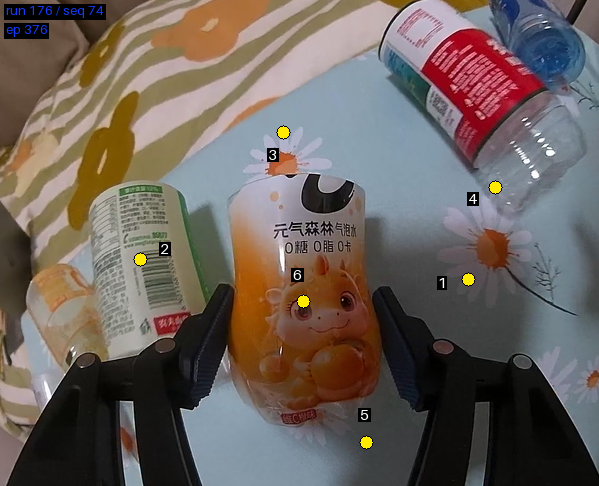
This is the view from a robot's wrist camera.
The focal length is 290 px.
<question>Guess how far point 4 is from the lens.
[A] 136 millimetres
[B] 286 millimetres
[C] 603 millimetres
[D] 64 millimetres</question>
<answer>A</answer>
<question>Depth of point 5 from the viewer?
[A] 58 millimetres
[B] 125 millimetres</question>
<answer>B</answer>
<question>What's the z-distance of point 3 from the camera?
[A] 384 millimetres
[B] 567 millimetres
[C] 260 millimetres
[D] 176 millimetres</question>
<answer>D</answer>
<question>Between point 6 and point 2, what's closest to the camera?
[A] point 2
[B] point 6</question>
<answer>B</answer>
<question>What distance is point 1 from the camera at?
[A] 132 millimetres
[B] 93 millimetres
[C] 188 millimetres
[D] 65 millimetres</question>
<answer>A</answer>
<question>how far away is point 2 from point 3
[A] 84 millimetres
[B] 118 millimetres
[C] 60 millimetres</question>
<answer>B</answer>
